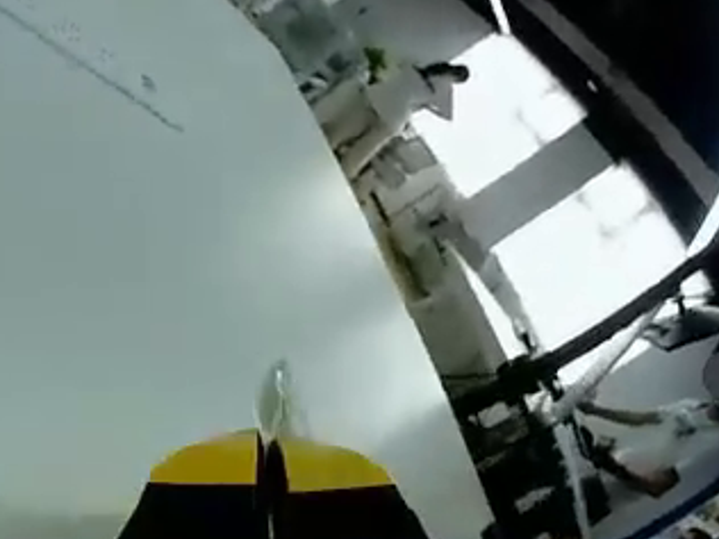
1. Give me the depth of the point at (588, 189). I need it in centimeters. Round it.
460 cm.
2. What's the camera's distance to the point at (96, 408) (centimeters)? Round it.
16 cm.
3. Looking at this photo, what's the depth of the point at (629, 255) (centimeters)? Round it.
430 cm.
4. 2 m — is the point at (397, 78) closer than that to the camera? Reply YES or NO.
NO.
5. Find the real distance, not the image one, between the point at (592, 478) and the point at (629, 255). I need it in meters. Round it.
3.12 m.
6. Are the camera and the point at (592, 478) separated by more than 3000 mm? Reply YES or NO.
NO.
